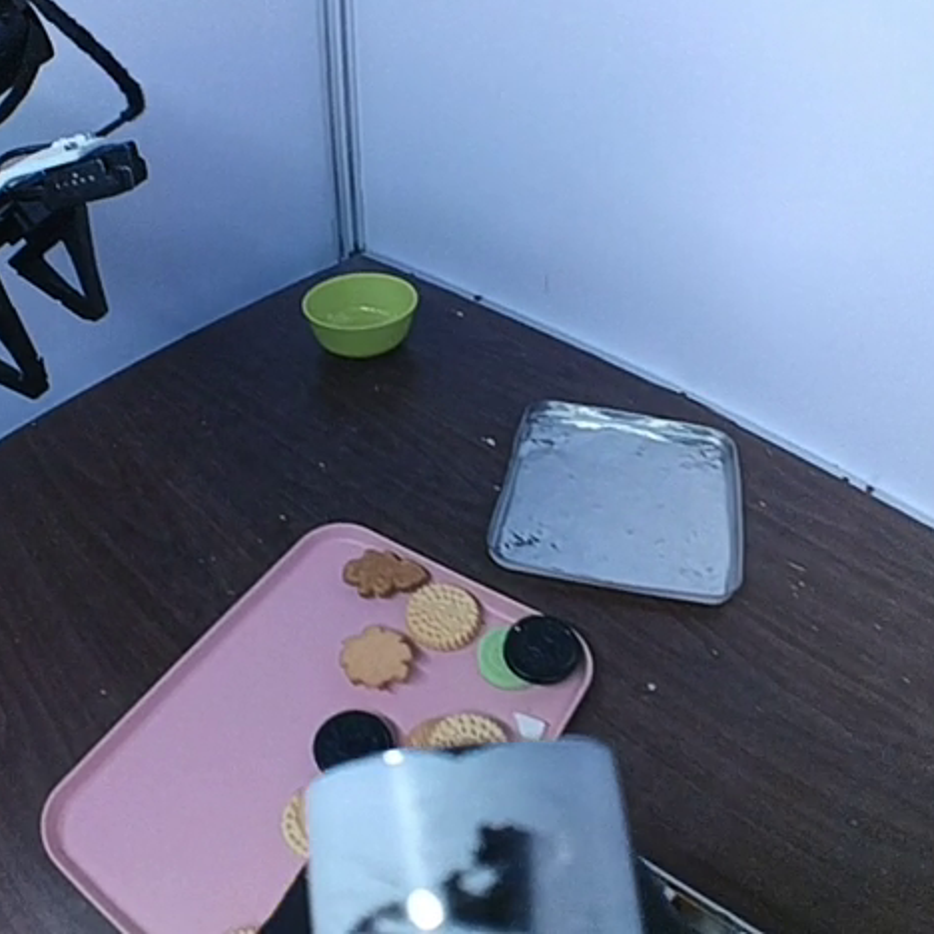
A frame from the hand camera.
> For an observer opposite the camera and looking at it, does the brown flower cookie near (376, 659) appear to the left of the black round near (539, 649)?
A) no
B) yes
A)
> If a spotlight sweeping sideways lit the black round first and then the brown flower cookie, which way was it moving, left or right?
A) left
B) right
A)
